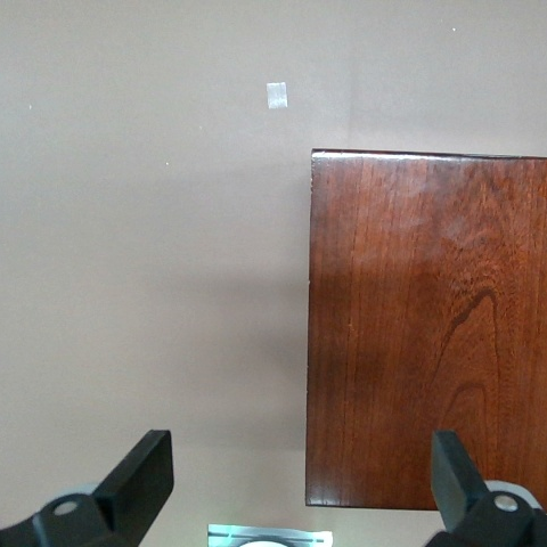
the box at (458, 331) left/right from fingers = Right: 12.4 cm.
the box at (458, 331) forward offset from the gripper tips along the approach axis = 23.1 cm.
